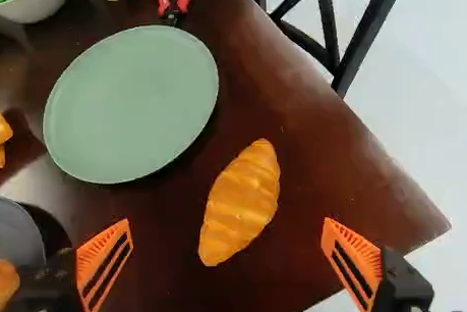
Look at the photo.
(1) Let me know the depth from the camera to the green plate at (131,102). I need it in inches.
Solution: 13.5 in
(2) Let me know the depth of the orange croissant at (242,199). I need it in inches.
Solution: 9.0 in
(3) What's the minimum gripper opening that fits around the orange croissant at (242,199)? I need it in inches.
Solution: 2.6 in
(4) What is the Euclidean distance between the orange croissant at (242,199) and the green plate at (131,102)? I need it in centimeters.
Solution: 22.7 cm
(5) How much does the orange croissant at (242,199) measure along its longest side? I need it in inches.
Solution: 4.4 in
